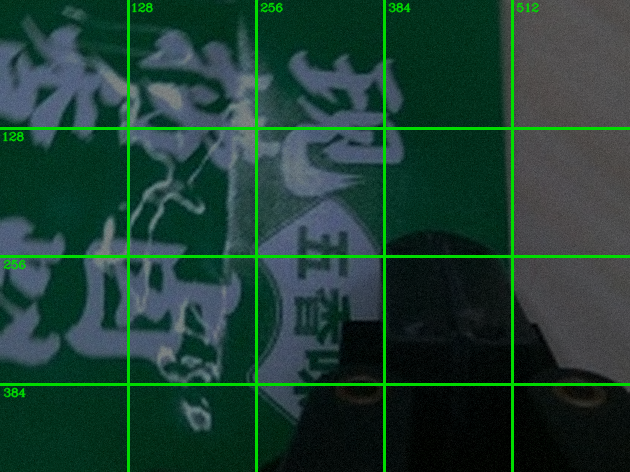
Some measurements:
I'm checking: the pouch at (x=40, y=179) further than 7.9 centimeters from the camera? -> Yes.
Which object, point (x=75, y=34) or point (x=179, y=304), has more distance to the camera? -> point (x=75, y=34)
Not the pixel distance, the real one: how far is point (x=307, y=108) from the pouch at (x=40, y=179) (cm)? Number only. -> 5
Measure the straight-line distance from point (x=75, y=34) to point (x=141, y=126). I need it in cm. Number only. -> 2
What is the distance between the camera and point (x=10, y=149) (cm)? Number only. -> 12
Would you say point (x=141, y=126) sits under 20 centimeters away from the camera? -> Yes.
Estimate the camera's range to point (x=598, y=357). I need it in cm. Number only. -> 11
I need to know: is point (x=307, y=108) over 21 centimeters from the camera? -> No.
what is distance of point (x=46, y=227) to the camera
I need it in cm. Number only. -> 12
